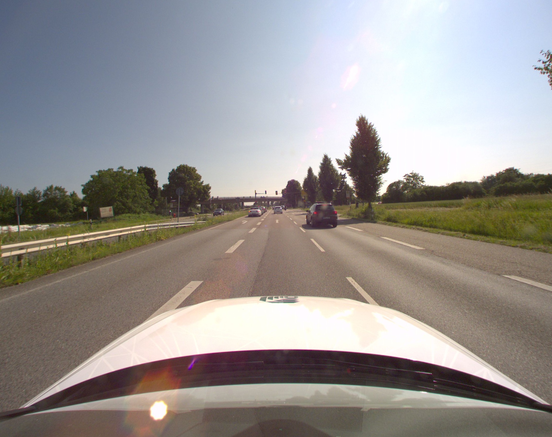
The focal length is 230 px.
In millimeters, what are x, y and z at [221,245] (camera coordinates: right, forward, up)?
(-2210, 9552, -1059)

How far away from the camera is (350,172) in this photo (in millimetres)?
28680

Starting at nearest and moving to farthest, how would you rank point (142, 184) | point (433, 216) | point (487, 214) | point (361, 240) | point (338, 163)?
point (361, 240) → point (487, 214) → point (433, 216) → point (338, 163) → point (142, 184)

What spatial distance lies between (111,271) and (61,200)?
91369 millimetres

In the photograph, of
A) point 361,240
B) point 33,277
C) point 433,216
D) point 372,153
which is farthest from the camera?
point 372,153

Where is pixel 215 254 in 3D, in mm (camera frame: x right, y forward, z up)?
(-1994, 7861, -1150)

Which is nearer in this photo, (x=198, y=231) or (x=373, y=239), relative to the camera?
(x=373, y=239)

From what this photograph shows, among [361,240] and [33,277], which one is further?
[361,240]

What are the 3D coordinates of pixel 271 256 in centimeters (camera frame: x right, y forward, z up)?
(-14, 710, -113)

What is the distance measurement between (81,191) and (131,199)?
25.6 feet

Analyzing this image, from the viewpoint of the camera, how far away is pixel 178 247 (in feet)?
30.5

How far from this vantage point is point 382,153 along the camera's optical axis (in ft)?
88.4

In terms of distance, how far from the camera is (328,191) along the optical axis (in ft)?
153

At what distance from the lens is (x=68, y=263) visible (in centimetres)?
668

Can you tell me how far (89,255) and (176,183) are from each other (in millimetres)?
59306

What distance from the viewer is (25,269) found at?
5.57 m

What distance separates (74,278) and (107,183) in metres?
44.5

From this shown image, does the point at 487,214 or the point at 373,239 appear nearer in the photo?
the point at 373,239

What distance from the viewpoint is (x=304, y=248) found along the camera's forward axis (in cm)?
840

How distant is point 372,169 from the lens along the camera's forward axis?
25906 millimetres

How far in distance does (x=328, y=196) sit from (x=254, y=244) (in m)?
38.9

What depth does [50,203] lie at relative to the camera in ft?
233

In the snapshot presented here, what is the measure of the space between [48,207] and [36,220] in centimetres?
583
